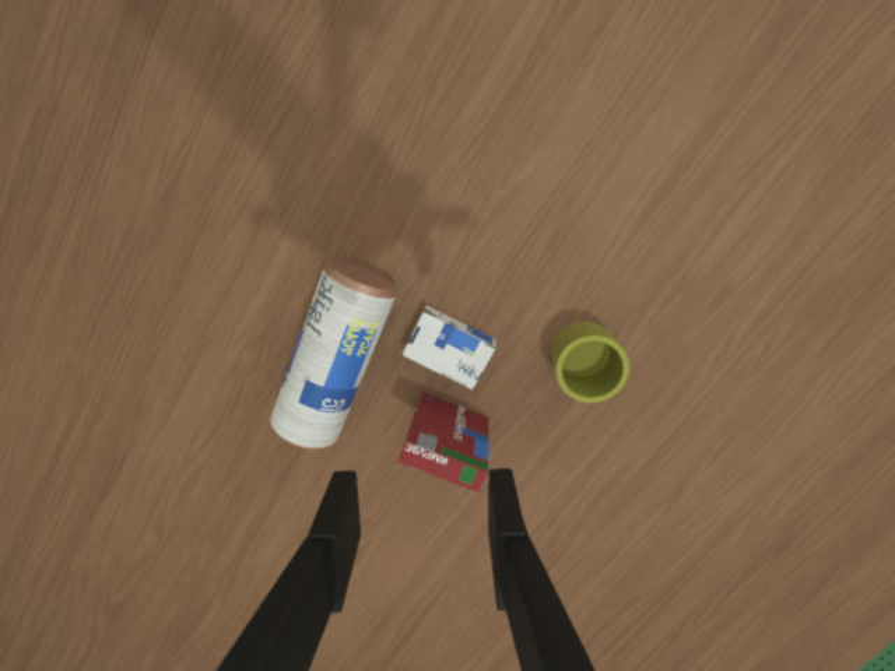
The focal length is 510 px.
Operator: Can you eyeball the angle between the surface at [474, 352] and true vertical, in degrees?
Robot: approximately 90 deg
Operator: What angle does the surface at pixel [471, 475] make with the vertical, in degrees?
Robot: approximately 88 deg
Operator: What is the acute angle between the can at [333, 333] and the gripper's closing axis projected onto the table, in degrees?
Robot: approximately 66 deg
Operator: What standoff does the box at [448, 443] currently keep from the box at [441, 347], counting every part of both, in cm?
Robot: approximately 2.5 centimetres
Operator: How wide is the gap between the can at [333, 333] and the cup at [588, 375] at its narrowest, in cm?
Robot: approximately 12.0 centimetres
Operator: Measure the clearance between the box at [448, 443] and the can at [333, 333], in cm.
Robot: approximately 4.6 centimetres
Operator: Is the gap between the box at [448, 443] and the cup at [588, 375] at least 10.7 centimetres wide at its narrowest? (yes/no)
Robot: no
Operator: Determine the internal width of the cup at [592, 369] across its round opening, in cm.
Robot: approximately 4.1 centimetres
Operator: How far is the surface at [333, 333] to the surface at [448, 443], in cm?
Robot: approximately 10.8 centimetres
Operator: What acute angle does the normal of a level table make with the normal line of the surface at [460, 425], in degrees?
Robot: approximately 90 deg
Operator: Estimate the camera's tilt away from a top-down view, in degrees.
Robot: approximately 17 deg
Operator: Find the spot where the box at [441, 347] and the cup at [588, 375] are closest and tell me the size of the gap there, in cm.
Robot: approximately 4.2 centimetres
